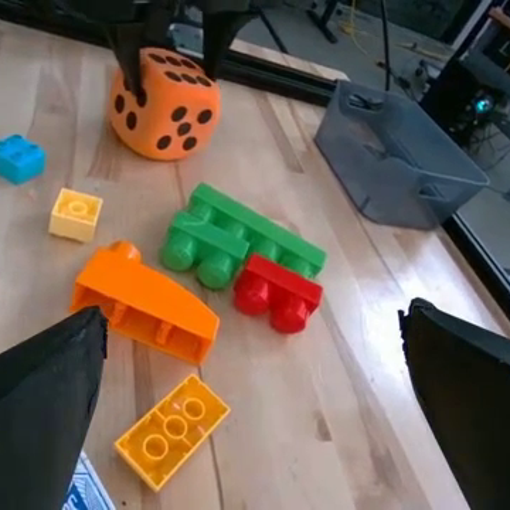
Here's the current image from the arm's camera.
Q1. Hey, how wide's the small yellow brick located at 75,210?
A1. 35 millimetres

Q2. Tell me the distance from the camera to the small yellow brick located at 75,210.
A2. 348 millimetres

